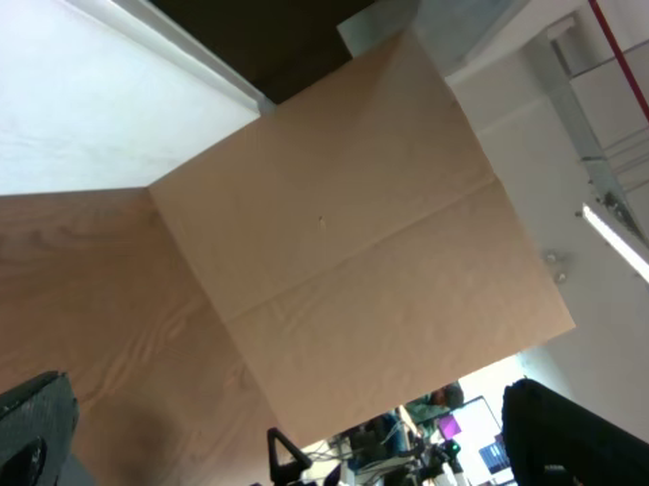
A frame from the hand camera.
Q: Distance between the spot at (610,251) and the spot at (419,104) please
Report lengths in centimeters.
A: 315.2 cm
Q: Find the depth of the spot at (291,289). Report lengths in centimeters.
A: 112.0 cm
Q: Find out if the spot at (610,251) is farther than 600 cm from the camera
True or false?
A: False
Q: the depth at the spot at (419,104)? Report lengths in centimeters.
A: 102.7 cm
